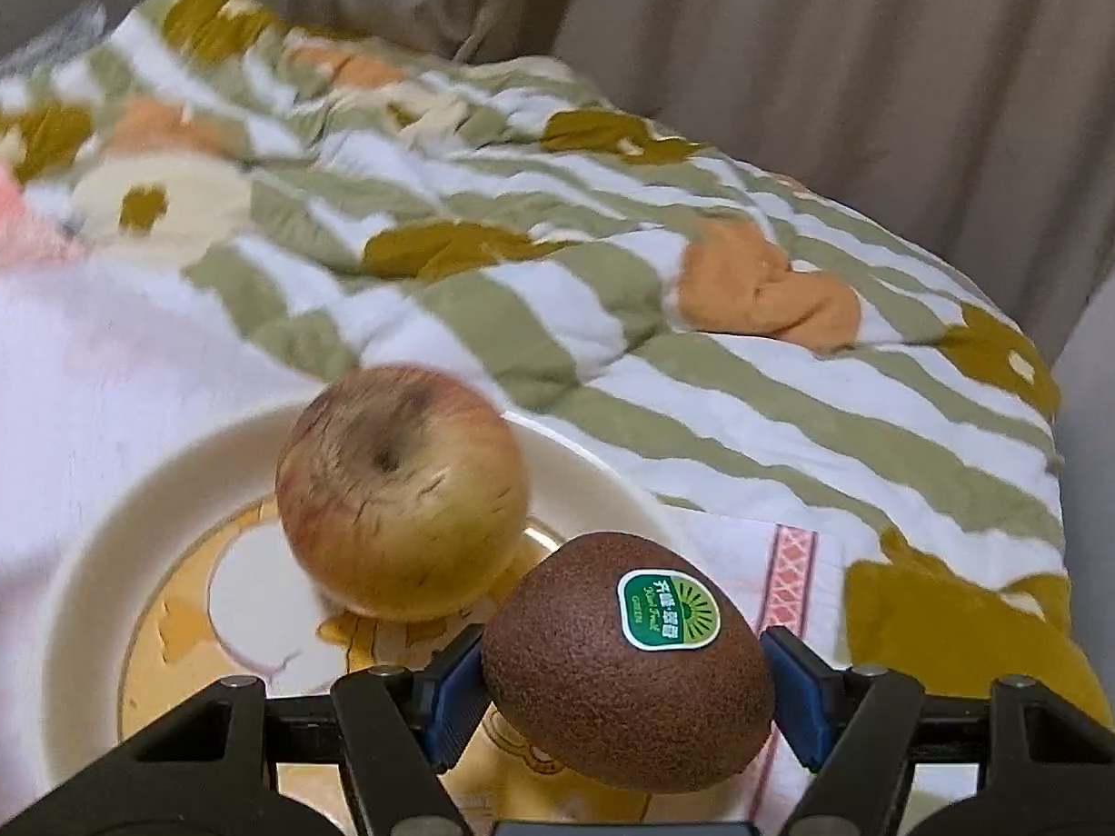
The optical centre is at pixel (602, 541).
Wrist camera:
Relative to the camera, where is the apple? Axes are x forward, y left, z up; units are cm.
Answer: (16.5, 5.6, 0.1)
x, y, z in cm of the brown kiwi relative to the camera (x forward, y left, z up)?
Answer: (11.2, -0.8, -4.1)
